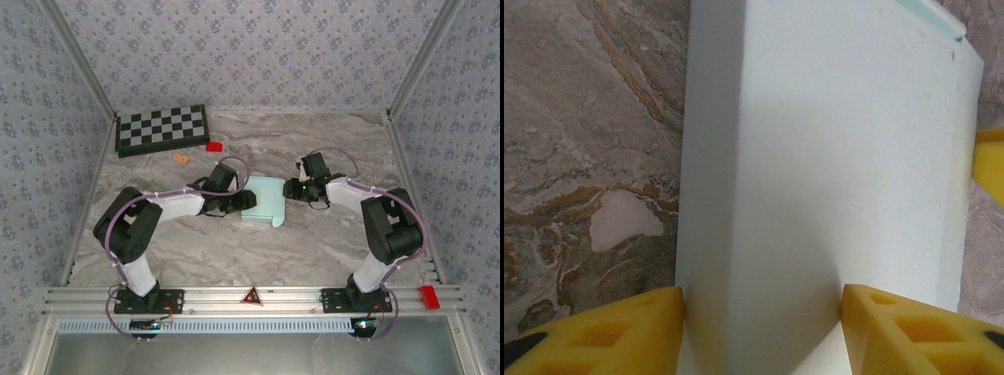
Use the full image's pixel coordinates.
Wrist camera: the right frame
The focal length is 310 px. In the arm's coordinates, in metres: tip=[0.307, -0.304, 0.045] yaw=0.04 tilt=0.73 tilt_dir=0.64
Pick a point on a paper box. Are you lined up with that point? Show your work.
Paper box: at (848, 156)
Going straight down, the gripper lands at: (762, 303)
Offset right in the image ≈ 0.021 m
Offset up in the image ≈ 0.044 m
Image right, in the arm's axes = (cos(yaw), sin(yaw)) = (cos(0.04), sin(0.04)) = (0.999, 0.040)
Image up, in the arm's axes = (-sin(yaw), cos(yaw)) = (-0.040, 0.999)
Move = offset right × image right + offset up × image up = 0.021 × (0.999, 0.040) + 0.044 × (-0.040, 0.999) = (0.019, 0.045) m
Goal = tip + move = (0.307, -0.304) + (0.019, 0.045) = (0.326, -0.259) m
Distance to move = √(0.019² + 0.045²) = 0.049 m
Lined up (within 0.02 m)? 0.049 ≥ 0.02, so no
